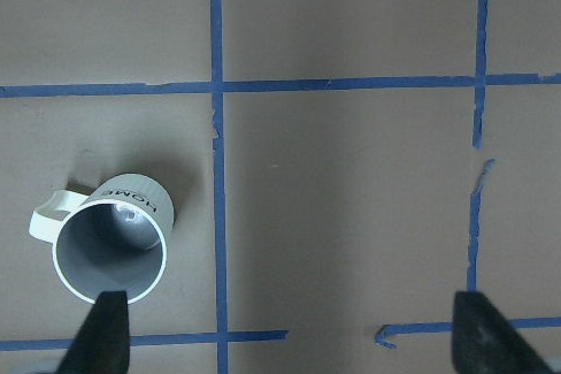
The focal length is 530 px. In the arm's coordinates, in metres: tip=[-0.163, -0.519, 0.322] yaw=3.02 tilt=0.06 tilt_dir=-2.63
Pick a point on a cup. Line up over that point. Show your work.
Cup: pixel (106, 235)
Where the gripper would land: (244, 149)
Error right in the picture ≈ -0.128 m
Error up in the picture ≈ -0.075 m
Picture right, in the arm's axes = (cos(yaw), sin(yaw)) = (cos(3.02), sin(3.02)) = (-0.993, 0.121)
Picture up, in the arm's axes = (-sin(yaw), cos(yaw)) = (-0.121, -0.993)
Move = error right × picture right + error up × picture up = -0.128 × (-0.993, 0.121) + (-0.075) × (-0.121, -0.993) = (0.136, 0.059) m
New position = tip + move = (-0.163, -0.519) + (0.136, 0.059) = (-0.027, -0.460) m
Length of the move = √(0.136² + 0.059²) = 0.148 m
Already lined up (within 0.02 m)? 0.148 ≥ 0.02, so no
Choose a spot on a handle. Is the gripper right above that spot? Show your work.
Handle: pixel (47, 218)
Where the gripper would land: (244, 149)
Error right in the picture ≈ -0.158 m
Error up in the picture ≈ -0.040 m
Picture right, in the arm's axes = (cos(yaw), sin(yaw)) = (cos(3.02), sin(3.02)) = (-0.993, 0.121)
Picture up, in the arm's axes = (-sin(yaw), cos(yaw)) = (-0.121, -0.993)
Move = error right × picture right + error up × picture up = -0.158 × (-0.993, 0.121) + (-0.040) × (-0.121, -0.993) = (0.162, 0.021) m
New position = tip + move = (-0.163, -0.519) + (0.162, 0.021) = (-0.001, -0.498) m
Length of the move = √(0.162² + 0.021²) = 0.163 m
Lined up (within 0.02 m)? 0.163 ≥ 0.02, so no
